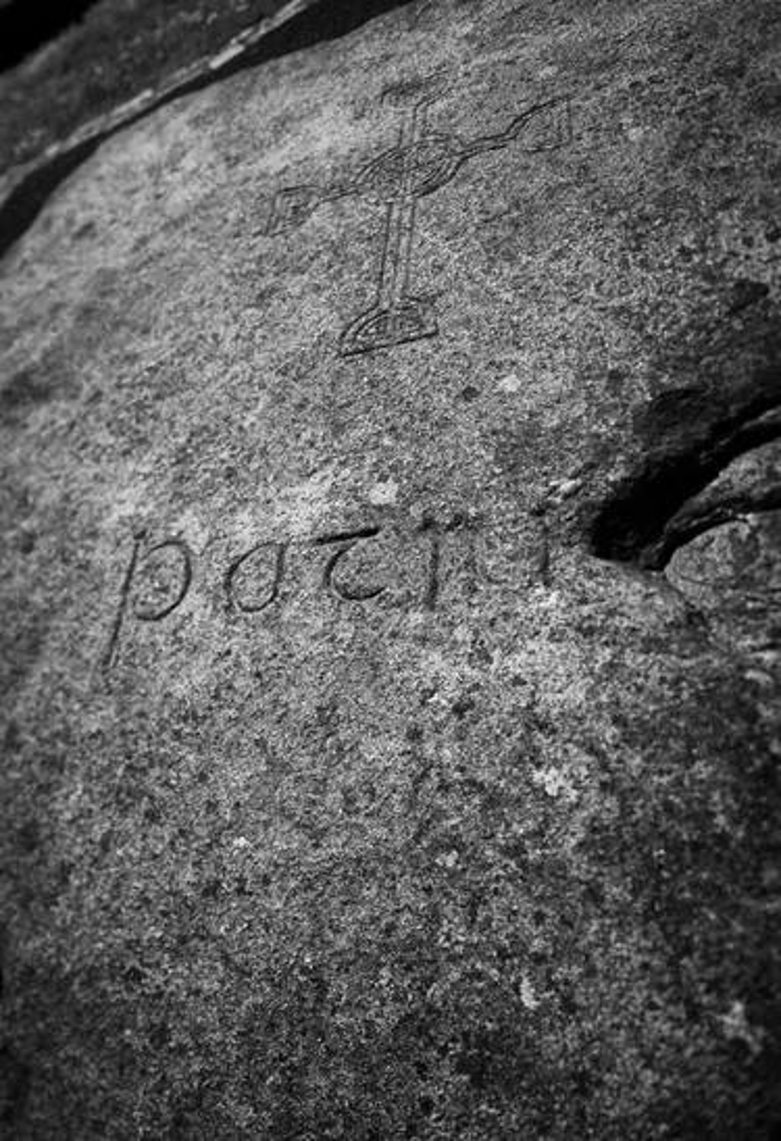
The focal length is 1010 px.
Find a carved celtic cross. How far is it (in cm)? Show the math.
Location: (402, 198)
Opposite edges: (340, 350), (561, 96)
Size in the image = √((561 − 340)² + (350 − 96)²) = 337 px
True size ≈ 35.8 cm
Distance from the camera = focal length × true size / size in the image = 1010 × 35.8 / 337 = 107.3 cm
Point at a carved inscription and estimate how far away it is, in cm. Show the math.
Location: (290, 561)
Opposite edges: (119, 590), (536, 552)
Size in the image = √((536 − 119)² + (590 − 552)²) = 419 px
True size ≈ 38.0 cm
Distance from the camera = focal length × true size / size in the image = 1010 × 38.0 / 419 = 91.6 cm
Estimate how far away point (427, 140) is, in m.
1.113
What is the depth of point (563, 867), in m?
0.744
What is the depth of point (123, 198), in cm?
137.2
